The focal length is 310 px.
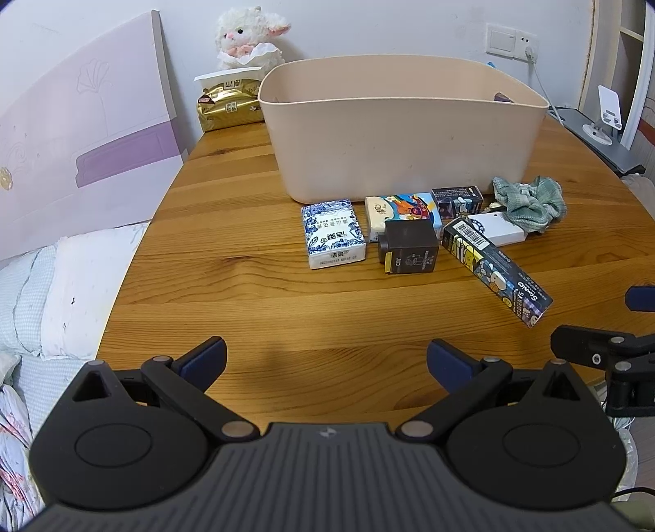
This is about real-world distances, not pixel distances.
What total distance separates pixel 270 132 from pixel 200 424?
0.250m

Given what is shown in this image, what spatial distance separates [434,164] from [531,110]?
0.115 m

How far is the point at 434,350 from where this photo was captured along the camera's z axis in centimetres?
13.0

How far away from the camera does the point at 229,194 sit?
34.9 cm

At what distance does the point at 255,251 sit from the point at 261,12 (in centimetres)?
53.3

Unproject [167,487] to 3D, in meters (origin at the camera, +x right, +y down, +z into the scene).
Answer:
(-0.029, 0.039, 0.038)

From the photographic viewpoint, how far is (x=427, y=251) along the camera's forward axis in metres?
0.228

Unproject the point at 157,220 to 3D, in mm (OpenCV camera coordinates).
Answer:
(-213, -59, 337)

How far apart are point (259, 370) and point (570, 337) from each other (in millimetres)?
199

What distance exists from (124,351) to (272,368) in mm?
143

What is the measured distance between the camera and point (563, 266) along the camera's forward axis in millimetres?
233

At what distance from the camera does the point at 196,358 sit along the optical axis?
0.111 metres

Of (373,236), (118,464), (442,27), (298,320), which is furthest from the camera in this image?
(442,27)

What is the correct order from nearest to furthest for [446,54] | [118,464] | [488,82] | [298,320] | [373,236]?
[118,464]
[298,320]
[373,236]
[488,82]
[446,54]

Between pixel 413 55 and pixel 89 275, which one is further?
pixel 89 275

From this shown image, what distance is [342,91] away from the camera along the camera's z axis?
0.375 meters

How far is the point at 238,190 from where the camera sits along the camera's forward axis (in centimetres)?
35.4

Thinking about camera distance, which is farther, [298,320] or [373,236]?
[373,236]

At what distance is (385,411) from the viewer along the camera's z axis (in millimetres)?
178

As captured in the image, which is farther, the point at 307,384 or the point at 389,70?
the point at 389,70

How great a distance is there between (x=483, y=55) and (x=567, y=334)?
782 millimetres

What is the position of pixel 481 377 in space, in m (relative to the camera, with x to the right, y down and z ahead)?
(0.047, 0.034, 0.081)

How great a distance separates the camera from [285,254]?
0.276m
